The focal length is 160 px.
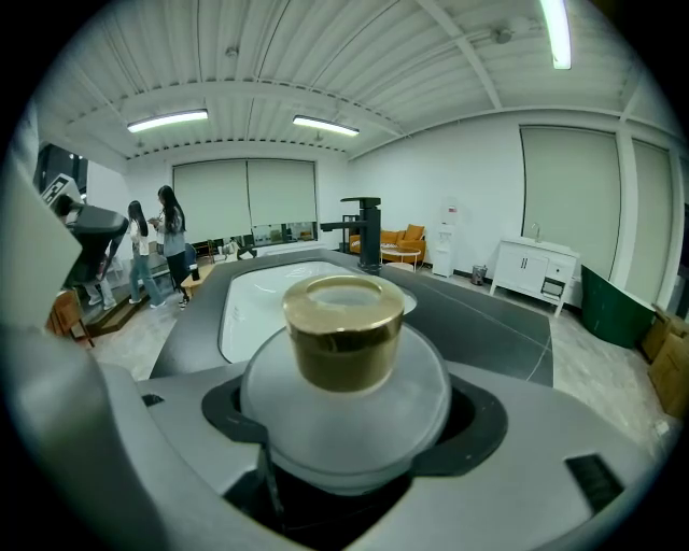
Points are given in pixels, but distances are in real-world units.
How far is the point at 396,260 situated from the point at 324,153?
356.9 cm

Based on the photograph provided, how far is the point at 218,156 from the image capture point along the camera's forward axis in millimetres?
2543

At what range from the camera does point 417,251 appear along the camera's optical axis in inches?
110.40

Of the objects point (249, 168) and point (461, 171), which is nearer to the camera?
point (461, 171)

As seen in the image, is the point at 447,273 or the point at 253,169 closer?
the point at 447,273

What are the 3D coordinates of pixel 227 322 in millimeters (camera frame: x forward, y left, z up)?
(210, 183, -69)

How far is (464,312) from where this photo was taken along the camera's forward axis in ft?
0.697

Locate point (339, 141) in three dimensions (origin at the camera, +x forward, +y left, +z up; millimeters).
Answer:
(3378, 202, 3405)

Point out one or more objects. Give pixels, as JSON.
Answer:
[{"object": "small round frosted bottle", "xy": [345, 404]}]

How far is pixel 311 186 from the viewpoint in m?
4.125

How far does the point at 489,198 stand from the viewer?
193.7 centimetres

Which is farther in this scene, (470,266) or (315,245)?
(315,245)

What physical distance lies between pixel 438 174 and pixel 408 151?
3.039ft

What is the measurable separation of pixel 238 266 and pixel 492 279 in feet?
10.478

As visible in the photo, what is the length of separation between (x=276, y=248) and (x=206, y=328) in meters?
4.332

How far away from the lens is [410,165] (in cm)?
288.6

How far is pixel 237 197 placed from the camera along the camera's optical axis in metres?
3.191

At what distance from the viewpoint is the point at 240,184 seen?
10.273 ft
